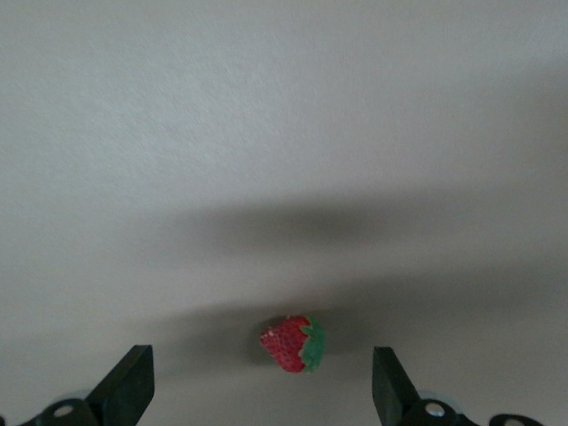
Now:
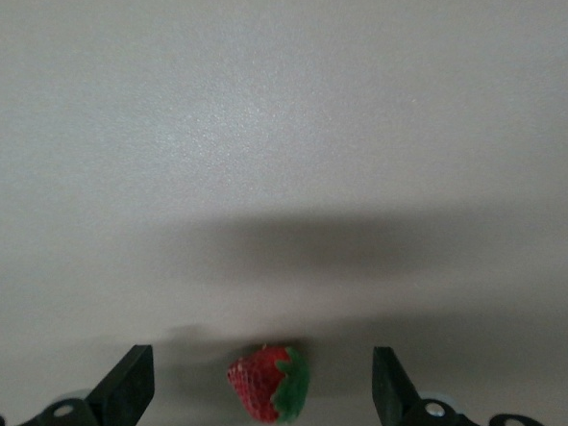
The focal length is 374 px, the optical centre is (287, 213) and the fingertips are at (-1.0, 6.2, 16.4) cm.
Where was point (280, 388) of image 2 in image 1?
[305, 346]
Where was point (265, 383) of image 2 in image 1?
[294, 343]
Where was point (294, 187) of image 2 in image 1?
[292, 175]
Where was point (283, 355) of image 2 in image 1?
[304, 322]
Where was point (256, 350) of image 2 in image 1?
[281, 318]
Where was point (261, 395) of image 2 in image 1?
[291, 352]
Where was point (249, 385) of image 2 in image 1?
[281, 345]
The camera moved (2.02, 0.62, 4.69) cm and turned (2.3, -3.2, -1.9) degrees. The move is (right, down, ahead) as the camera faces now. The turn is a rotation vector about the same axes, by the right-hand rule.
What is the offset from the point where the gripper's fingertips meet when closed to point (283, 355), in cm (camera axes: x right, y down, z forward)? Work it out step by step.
Same point in image 1: (304, 322)
Lens distortion: small
With the camera's turn undone = (304, 322) rotated by (-2.3, 3.2, 1.9) degrees = (321, 340)
Parallax in x = 321 - 283 = 38 px
Pixels from centre = 321 - 287 = 34 px
Depth = (focal length × move right - pixels from centre × move ahead) / parallax = (374 × 2.02 - 34 × 4.69) / 38 = (755.48 - 159.46) / 38 = 596.02 / 38 = 15.7 cm
Right of the camera = (x - centre x) × depth / focal length = (283 - 287) × 15.7 / 374 = -0.2 cm
Down from the camera = (y - centre y) × depth / focal length = (355 - 213) × 15.7 / 374 = 6.0 cm
Offset = (right, down, depth) - fingertips = (-0.2, 6.0, 15.7) - (-1.0, 6.2, 16.4) = (0.8, -0.2, -0.7) cm
Between the fingers? yes
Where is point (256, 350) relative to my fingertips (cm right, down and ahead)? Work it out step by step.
Same point in image 1: (281, 318)
Lens distortion: small
With the camera's turn undone = (281, 318) rotated by (-2.3, 3.2, 1.9) degrees = (298, 335)
Parallax in x = 298 - 256 = 42 px
Pixels from centre = 298 - 287 = 11 px
Depth = (focal length × move right - pixels from centre × move ahead) / parallax = (374 × 2.02 - 11 × 4.69) / 42 = (755.48 - 51.59) / 42 = 703.89 / 42 = 16.8 cm
Right of the camera = (x - centre x) × depth / focal length = (256 - 287) × 16.8 / 374 = -1.4 cm
Down from the camera = (y - centre y) × depth / focal length = (350 - 213) × 16.8 / 374 = 6.2 cm
Offset = (right, down, depth) - fingertips = (-1.4, 6.2, 16.8) - (-1.0, 6.2, 16.4) = (-0.4, 0.0, 0.4) cm
Between the fingers? yes
